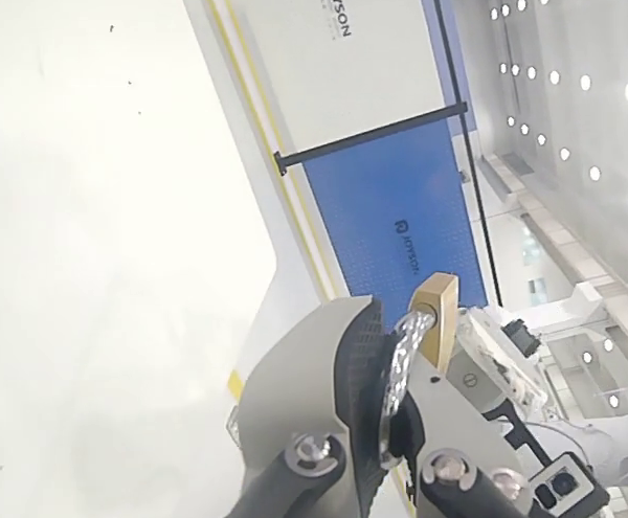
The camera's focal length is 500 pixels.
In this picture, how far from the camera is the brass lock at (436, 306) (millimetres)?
150
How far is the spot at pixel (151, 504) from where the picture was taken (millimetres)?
348
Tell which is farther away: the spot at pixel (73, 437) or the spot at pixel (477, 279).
spot at pixel (477, 279)
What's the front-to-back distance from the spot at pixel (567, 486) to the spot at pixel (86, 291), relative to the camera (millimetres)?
82
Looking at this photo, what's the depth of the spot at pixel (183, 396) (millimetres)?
430
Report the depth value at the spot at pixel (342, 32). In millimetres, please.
2769
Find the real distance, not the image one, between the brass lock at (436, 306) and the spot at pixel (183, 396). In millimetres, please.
332
